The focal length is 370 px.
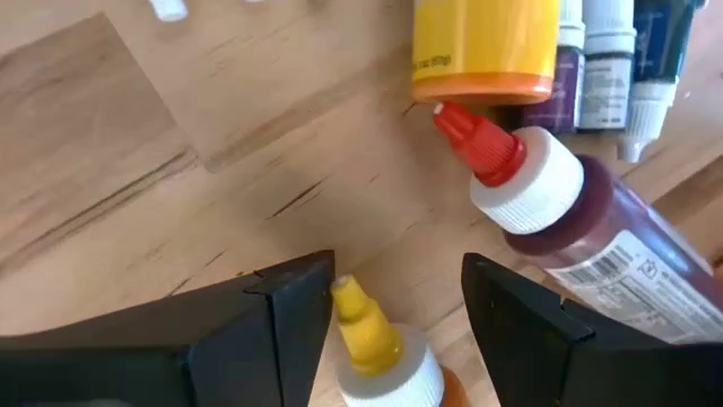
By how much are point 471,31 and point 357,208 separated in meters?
0.054

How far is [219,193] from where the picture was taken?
9.5cm

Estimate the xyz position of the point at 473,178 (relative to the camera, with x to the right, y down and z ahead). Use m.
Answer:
(0.027, -0.007, 0.096)

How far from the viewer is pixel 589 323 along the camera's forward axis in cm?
6.4

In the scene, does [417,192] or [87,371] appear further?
[417,192]

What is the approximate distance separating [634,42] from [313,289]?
0.108 metres

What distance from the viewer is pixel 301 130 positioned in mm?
97

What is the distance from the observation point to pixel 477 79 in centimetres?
8.2

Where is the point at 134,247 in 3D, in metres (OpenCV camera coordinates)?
(-0.060, 0.011, 0.093)

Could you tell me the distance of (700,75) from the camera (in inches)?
5.13

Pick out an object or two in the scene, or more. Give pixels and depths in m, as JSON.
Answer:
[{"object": "yellow-tipped bottle", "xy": [371, 343], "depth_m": 0.097}, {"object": "red-tipped dark red bottle", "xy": [565, 204], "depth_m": 0.086}]

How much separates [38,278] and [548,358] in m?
0.115

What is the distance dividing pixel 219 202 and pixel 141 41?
0.134ft

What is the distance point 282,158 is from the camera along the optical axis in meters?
0.097

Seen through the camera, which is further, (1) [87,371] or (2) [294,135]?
(2) [294,135]

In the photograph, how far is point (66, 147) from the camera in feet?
0.275

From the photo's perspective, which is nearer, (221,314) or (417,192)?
(221,314)

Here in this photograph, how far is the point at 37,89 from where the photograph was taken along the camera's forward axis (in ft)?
0.262
